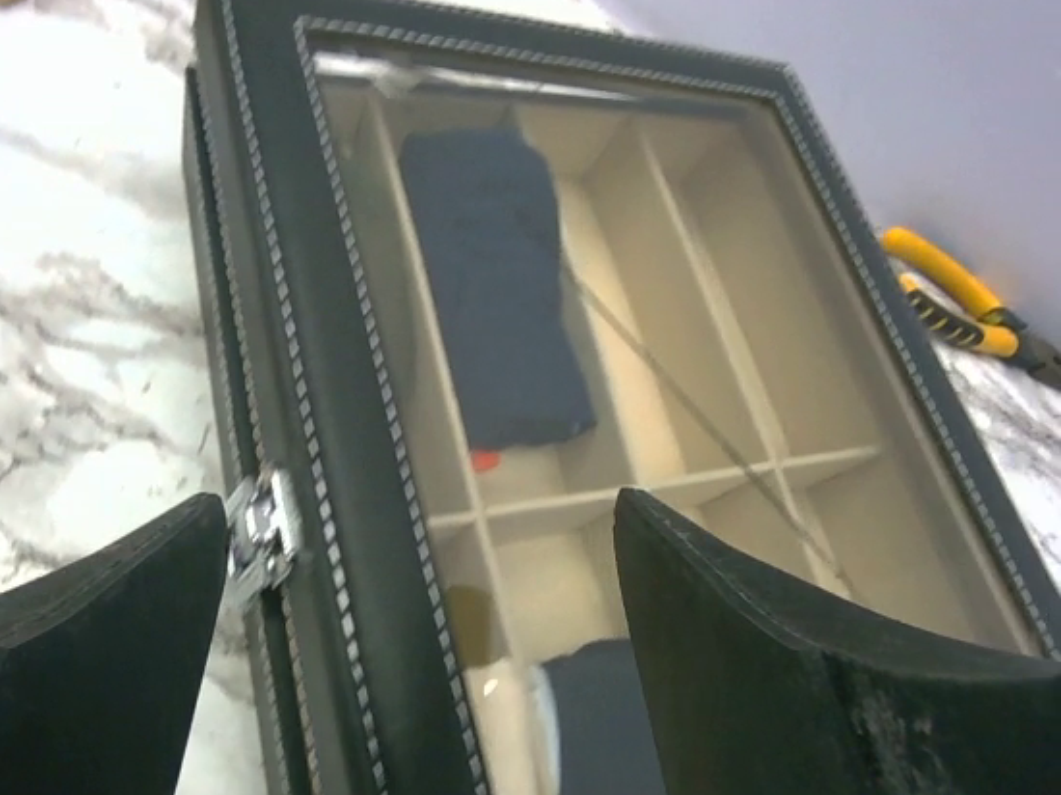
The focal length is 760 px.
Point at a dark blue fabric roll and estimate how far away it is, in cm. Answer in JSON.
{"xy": [479, 190], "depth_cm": 26.6}
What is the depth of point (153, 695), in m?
0.11
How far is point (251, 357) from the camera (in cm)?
19.2
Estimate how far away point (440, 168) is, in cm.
26.2
